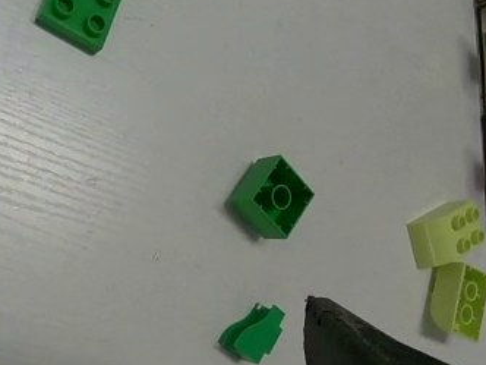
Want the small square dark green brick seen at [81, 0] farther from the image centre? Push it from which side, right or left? Right
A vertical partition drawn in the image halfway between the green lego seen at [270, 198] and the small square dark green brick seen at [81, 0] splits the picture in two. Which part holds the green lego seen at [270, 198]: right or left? Right
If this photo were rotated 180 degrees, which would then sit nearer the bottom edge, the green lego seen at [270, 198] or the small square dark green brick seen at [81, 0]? The small square dark green brick
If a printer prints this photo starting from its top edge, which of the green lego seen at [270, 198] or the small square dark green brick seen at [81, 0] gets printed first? The small square dark green brick
